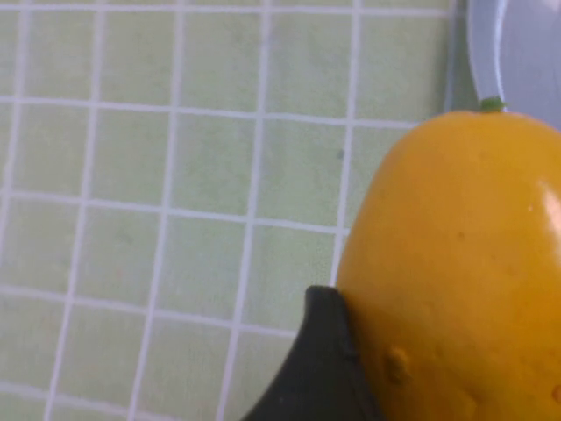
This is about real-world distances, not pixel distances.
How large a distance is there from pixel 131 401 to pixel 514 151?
0.20m

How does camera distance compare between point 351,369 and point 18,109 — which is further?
point 18,109

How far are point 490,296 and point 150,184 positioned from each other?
183 millimetres

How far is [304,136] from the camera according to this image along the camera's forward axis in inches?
9.09

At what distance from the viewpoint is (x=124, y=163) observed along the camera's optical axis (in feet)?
0.80

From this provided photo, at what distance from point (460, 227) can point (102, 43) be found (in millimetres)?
212

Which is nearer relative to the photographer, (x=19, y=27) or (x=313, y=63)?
(x=313, y=63)

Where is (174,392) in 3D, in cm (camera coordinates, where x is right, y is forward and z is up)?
(-4.5, 23.3, -7.4)

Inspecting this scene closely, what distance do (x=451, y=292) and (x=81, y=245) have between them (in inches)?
7.73

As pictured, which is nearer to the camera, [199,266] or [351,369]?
[351,369]

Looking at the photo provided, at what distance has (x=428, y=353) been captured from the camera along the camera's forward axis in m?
0.09

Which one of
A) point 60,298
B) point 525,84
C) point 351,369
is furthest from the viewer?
point 60,298

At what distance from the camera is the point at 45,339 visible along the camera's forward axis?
0.24 m

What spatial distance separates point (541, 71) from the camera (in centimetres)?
22.0

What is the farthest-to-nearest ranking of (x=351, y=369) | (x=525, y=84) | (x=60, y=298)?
(x=60, y=298)
(x=525, y=84)
(x=351, y=369)

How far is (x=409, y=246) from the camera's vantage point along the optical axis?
94 mm

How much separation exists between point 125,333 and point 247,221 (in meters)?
0.07

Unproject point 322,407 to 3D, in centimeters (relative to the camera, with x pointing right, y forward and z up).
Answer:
(0.6, 6.8, -2.3)

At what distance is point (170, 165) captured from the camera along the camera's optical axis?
24.0cm

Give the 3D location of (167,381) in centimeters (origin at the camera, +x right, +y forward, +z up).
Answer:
(-4.8, 23.4, -6.9)

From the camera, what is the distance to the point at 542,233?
0.276ft

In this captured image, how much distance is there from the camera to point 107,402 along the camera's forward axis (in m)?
0.24
